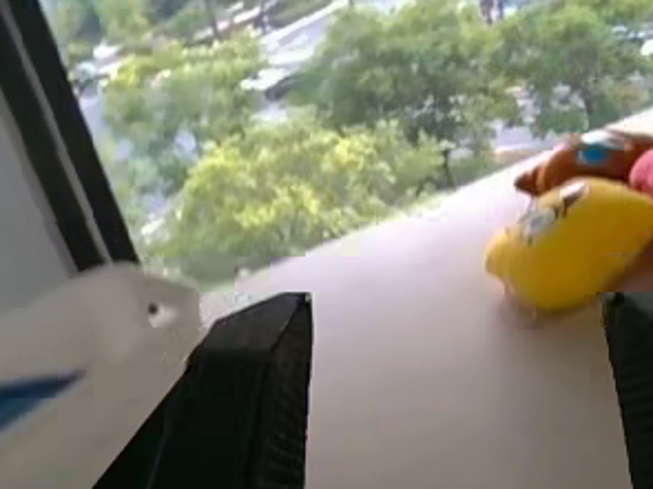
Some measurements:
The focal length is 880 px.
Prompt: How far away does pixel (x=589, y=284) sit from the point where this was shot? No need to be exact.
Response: 43 centimeters.

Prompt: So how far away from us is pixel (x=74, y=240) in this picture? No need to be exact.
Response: 73 centimeters.

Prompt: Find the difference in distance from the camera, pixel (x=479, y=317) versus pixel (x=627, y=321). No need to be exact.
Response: 36 centimeters.

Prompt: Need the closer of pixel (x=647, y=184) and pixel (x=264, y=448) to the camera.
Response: Pixel (x=264, y=448).

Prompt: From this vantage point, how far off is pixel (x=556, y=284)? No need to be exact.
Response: 43 centimeters.

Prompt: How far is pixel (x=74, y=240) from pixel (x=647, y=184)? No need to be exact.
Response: 46 centimeters.

